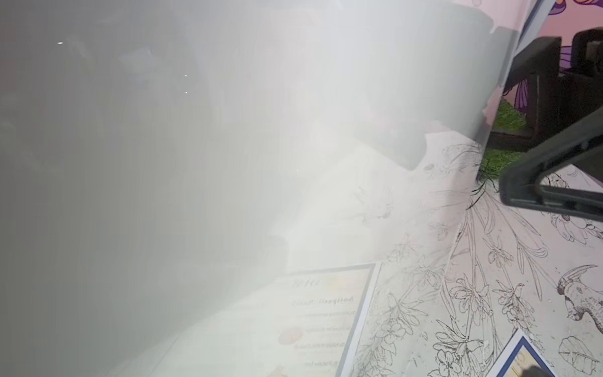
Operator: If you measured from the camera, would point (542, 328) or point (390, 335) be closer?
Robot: It looks like point (390, 335) is nearer.
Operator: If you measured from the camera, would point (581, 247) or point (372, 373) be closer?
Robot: It looks like point (372, 373) is nearer.
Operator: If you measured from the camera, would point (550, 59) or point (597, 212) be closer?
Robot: It looks like point (597, 212) is nearer.
